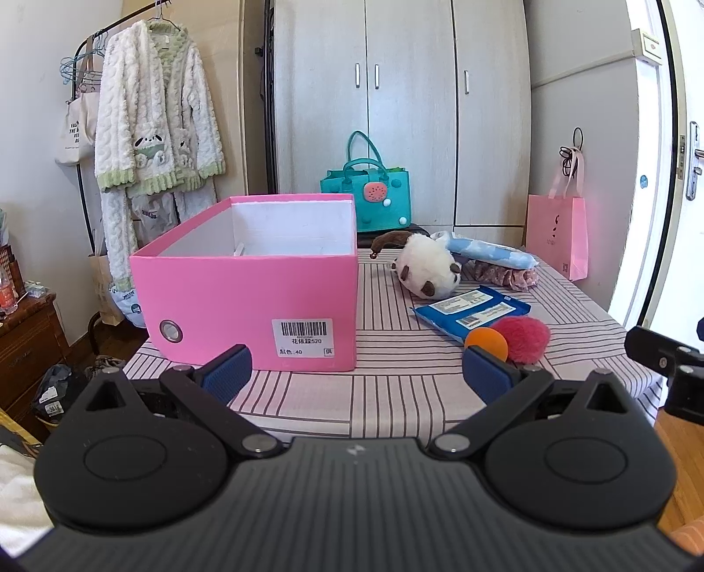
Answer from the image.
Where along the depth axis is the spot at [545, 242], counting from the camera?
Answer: 40.3 inches
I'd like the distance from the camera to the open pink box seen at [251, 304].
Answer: 10.1 inches
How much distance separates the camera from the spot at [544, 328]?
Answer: 11.3 inches
